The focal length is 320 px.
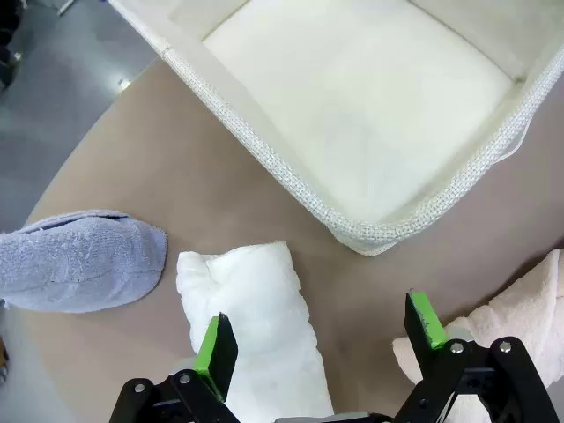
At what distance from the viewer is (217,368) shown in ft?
0.338

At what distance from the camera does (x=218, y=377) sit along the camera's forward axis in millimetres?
101

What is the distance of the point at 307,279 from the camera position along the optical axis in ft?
0.804

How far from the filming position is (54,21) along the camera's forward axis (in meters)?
1.864

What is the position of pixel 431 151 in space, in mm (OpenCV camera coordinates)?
(119, -51, 230)

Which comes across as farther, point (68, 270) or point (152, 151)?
point (152, 151)

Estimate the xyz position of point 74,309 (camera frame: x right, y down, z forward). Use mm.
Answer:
(-163, 74, 207)

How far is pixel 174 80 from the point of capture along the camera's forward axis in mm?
297

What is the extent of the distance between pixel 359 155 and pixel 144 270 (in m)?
0.198

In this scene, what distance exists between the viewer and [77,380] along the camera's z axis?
29.4 cm

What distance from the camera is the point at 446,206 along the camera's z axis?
9.9 cm

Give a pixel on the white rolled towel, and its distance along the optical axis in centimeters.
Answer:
[256, 335], 17.8 centimeters

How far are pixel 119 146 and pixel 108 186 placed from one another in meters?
0.044

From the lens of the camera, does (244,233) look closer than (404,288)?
No

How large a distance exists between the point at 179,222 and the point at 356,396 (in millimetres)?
213

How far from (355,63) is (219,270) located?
205 millimetres

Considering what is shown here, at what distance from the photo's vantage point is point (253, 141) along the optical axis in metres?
0.120

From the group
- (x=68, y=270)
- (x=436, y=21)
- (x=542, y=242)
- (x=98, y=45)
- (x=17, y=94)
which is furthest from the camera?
(x=17, y=94)
